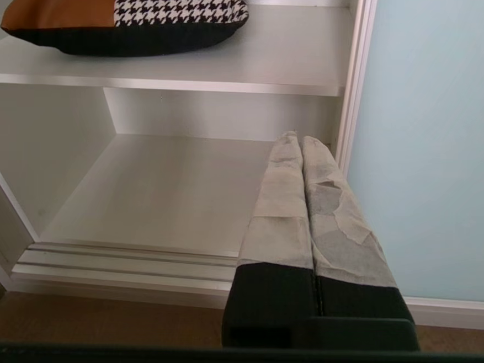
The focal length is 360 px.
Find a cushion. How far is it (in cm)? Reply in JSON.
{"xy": [102, 10], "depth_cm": 59.2}
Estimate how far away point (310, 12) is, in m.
0.864
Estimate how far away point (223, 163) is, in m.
1.078
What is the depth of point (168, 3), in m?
0.599
